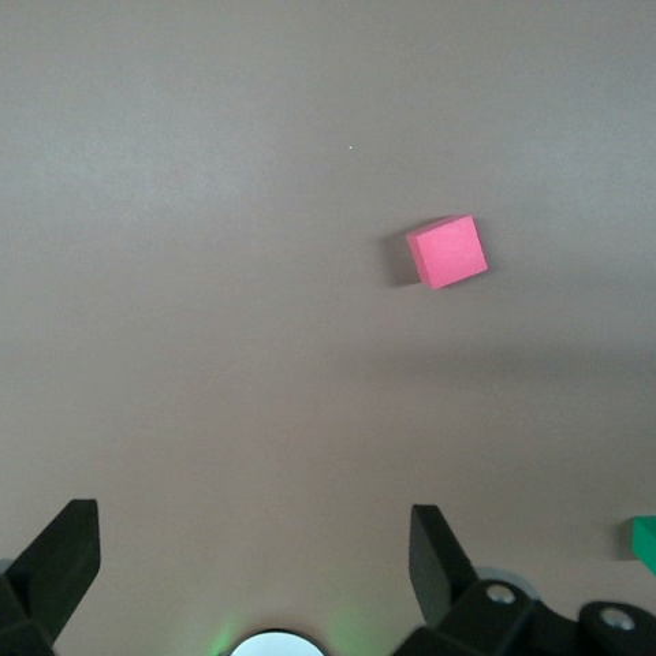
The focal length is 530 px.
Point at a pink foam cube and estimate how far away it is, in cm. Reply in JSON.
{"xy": [446, 246], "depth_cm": 54.4}
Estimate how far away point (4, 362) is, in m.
0.663
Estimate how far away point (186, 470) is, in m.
0.683
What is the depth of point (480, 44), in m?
0.553
